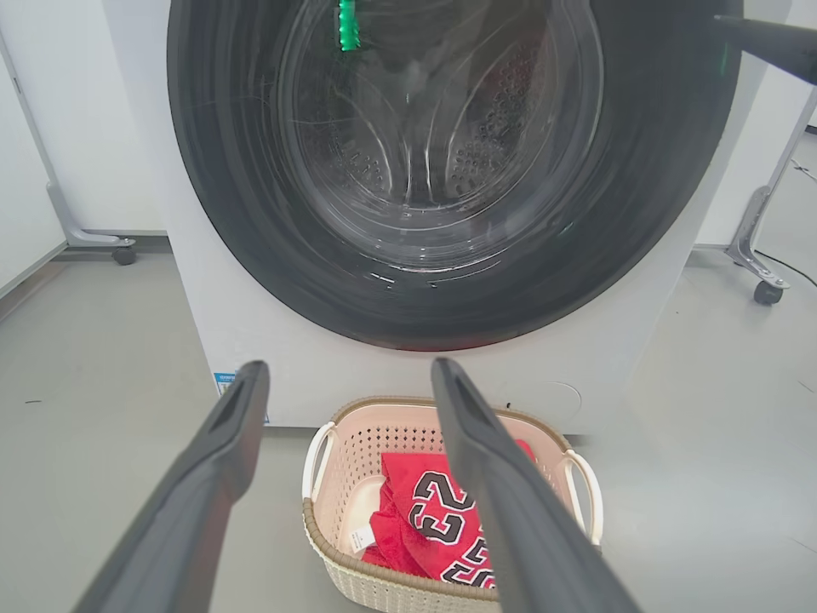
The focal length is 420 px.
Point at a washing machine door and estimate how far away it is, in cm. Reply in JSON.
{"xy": [649, 170], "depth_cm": 35.2}
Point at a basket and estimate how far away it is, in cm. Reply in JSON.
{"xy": [345, 477], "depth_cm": 55.0}
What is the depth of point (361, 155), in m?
0.452
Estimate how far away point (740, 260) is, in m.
1.012
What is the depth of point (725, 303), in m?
0.956
